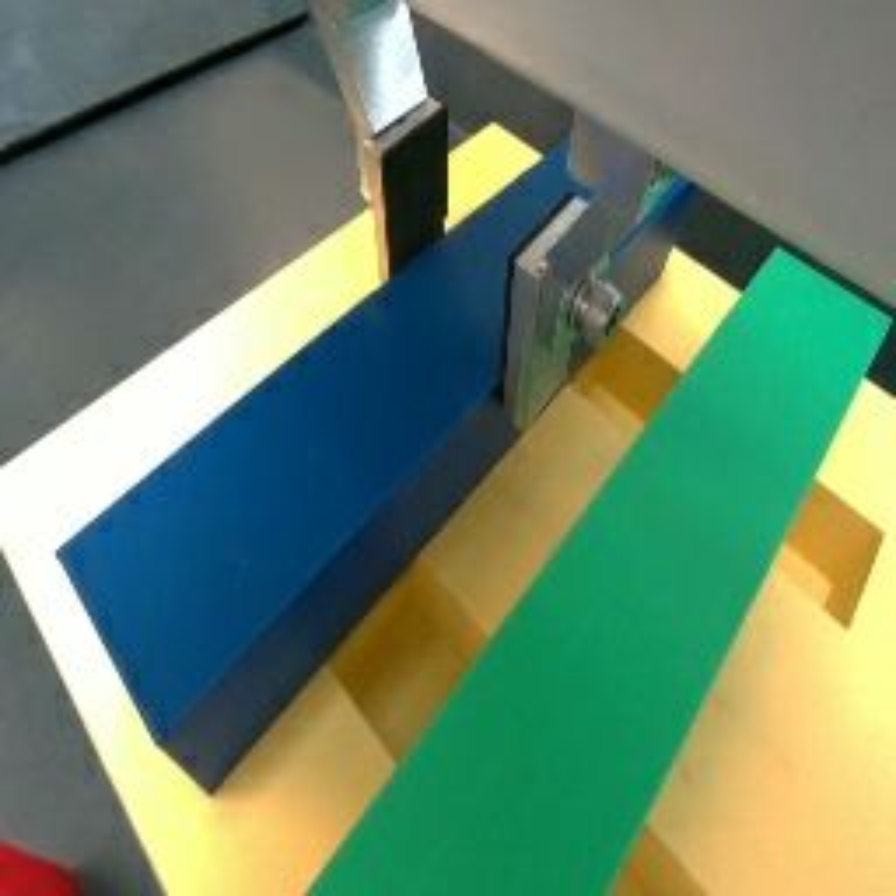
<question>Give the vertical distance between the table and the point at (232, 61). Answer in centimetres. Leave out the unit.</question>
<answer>0.0</answer>
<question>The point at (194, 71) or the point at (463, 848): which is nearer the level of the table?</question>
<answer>point at (194, 71)</answer>
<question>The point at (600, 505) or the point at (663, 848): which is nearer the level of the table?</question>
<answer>point at (663, 848)</answer>
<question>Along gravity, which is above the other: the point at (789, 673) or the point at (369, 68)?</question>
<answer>point at (369, 68)</answer>
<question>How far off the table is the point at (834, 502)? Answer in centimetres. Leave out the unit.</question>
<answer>5.2</answer>
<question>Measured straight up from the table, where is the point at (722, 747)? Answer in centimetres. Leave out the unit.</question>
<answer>5.5</answer>
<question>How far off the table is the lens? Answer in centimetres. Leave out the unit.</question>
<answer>18.7</answer>
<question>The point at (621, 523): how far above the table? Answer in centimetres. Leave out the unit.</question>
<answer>8.2</answer>
